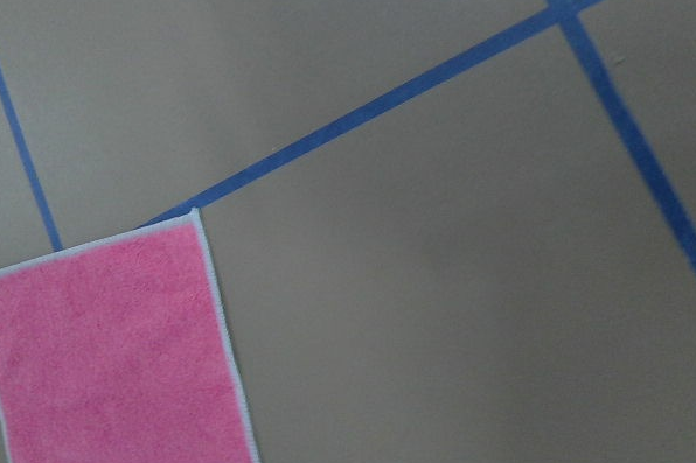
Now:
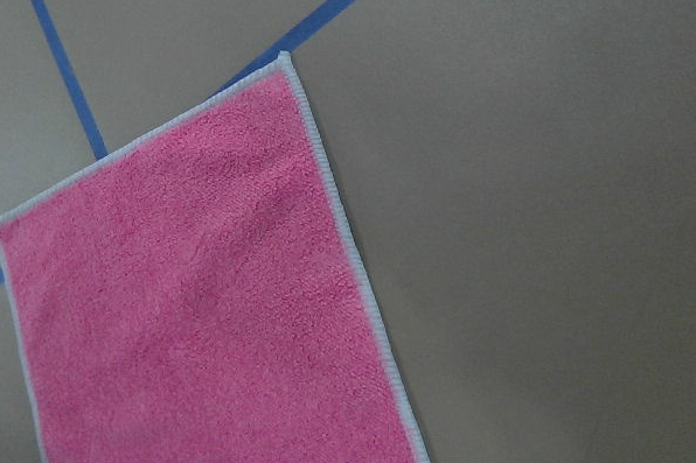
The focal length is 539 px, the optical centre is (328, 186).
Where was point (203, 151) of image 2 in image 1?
[133, 268]
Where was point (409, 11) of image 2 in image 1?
[282, 202]
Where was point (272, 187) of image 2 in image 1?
[180, 307]
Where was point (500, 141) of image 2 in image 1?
[331, 310]
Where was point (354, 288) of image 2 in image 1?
[231, 389]
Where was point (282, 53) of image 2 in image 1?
[193, 209]
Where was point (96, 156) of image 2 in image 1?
[52, 243]
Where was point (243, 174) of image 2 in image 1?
[160, 292]
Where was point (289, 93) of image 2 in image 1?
[196, 241]
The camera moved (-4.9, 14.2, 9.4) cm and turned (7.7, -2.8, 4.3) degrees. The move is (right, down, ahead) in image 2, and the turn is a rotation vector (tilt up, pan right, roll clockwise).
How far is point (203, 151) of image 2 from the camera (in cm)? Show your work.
In image 1: (133, 268)
Lens distortion: small
Corrected for the turn = (133, 268) rotated by (-7.7, 2.8, -4.3) degrees = (166, 356)
Shift in y = 356 - 151 = 205 px
Pixels from centre = 356 - 186 = 170 px
Depth = (focal length * move down - pixels from centre * move ahead) / shift = (539 * 14.2 - 170 * 9.4) / 205 = (7653.8 - 1598) / 205 = 6055.8 / 205 = 29.5 cm
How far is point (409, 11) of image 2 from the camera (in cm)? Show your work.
In image 1: (282, 202)
Lens distortion: small
Corrected for the turn = (282, 202) rotated by (-7.7, 2.8, -4.3) degrees = (312, 277)
Shift in y = 277 - 11 = 266 px
Pixels from centre = 277 - 186 = 91 px
Depth = (focal length * move down - pixels from centre * move ahead) / shift = (539 * 14.2 - 91 * 9.4) / 266 = (7653.8 - 855.4) / 266 = 6798.4 / 266 = 25.6 cm
